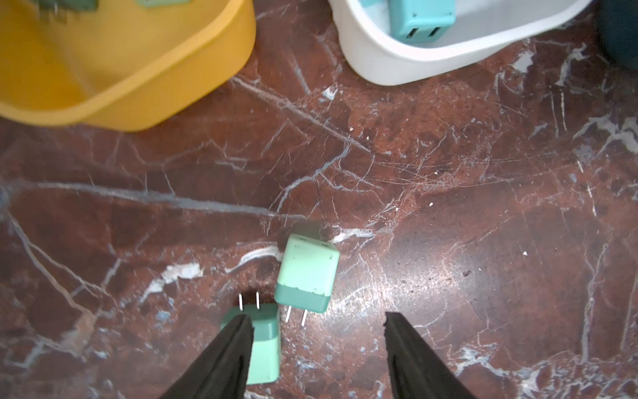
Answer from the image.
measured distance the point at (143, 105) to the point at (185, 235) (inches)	3.7
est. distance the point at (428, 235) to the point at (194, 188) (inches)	7.9
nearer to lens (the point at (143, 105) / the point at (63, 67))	point at (143, 105)
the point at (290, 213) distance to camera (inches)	7.3
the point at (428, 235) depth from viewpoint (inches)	7.7
